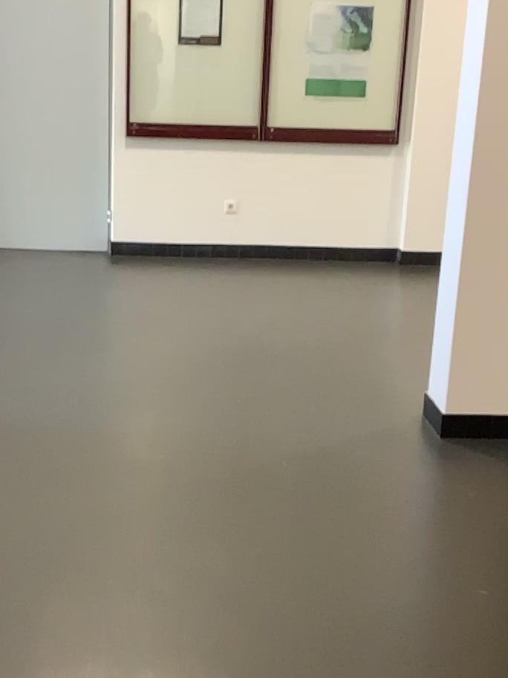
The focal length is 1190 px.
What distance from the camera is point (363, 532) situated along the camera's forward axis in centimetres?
361

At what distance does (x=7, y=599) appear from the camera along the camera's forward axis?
3.03 meters

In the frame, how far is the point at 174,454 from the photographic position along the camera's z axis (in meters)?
4.17

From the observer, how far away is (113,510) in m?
3.65

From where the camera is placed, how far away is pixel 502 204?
435 cm

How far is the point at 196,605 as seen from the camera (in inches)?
121

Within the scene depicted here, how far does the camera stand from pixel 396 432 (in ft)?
15.0
